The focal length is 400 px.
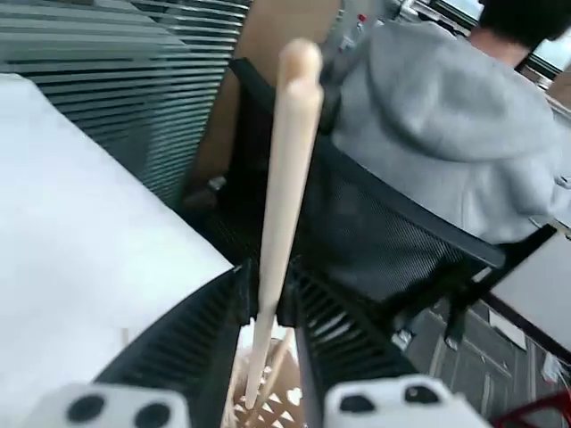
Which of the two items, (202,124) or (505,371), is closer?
(202,124)

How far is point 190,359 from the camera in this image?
88mm

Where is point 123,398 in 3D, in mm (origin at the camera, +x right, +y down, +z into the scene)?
(-31, 33, 73)

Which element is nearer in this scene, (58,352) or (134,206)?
(58,352)

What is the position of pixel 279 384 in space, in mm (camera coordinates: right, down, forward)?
(-11, 130, 307)

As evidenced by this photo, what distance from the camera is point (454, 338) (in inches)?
66.84

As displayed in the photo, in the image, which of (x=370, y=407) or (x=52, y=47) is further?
(x=52, y=47)

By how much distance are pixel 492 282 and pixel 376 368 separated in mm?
1907

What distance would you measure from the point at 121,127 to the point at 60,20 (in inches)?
10.79

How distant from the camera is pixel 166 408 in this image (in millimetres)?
71

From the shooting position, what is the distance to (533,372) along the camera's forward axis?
5.753 feet

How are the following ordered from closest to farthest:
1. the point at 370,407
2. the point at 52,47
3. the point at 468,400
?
the point at 370,407 → the point at 52,47 → the point at 468,400

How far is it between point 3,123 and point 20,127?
2.1cm

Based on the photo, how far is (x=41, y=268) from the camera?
0.421 meters

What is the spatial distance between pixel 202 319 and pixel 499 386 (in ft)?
6.026

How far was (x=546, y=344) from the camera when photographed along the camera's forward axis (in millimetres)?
1929

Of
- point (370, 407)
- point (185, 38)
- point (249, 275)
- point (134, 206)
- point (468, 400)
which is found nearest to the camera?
point (370, 407)

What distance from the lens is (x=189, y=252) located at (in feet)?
1.737

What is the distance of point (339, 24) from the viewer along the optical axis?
122.8 cm

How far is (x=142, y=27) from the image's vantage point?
0.797 meters

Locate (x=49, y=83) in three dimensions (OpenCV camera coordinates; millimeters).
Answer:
(-450, -241, 741)

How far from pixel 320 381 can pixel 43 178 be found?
1.787 feet

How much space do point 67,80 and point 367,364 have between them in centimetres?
85.7
